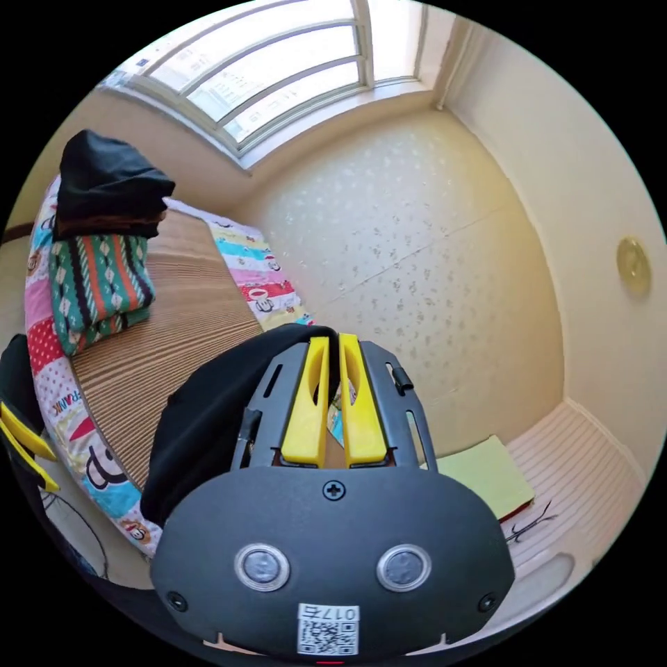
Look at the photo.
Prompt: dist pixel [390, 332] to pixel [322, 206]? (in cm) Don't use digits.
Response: one hundred twenty centimetres

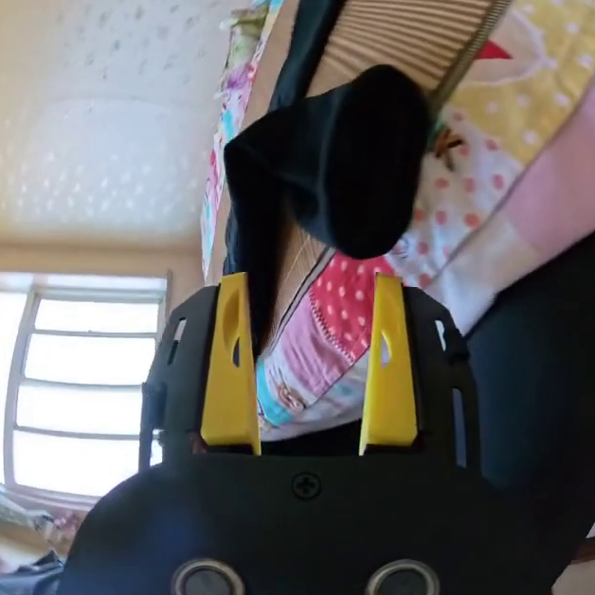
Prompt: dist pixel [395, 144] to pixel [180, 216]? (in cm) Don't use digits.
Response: one hundred ninety-five centimetres

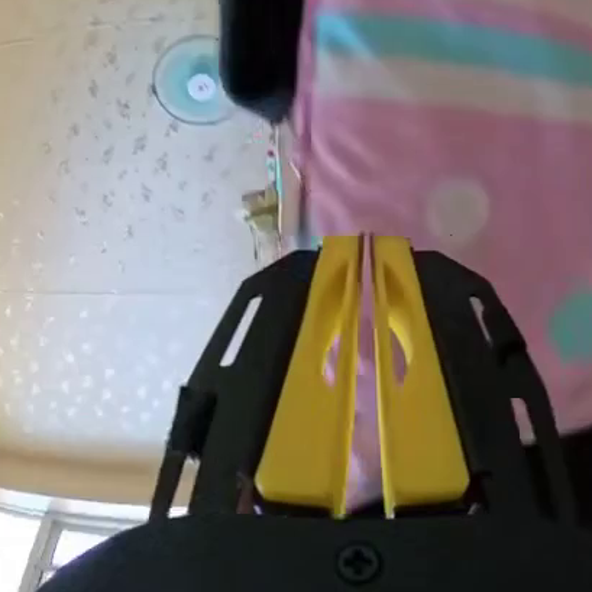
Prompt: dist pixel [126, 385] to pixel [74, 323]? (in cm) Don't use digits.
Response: forty-three centimetres

